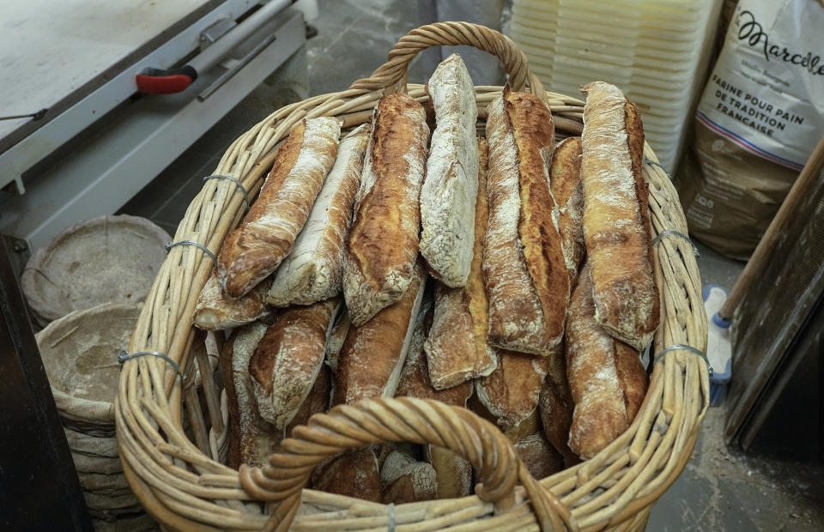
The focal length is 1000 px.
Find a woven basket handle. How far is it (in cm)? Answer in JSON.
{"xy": [451, 38], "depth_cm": 127.0}
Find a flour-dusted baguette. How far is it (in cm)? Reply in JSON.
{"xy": [524, 230], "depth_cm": 108.8}
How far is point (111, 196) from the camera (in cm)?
160.1
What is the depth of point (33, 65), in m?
1.52
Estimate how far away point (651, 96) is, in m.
1.75
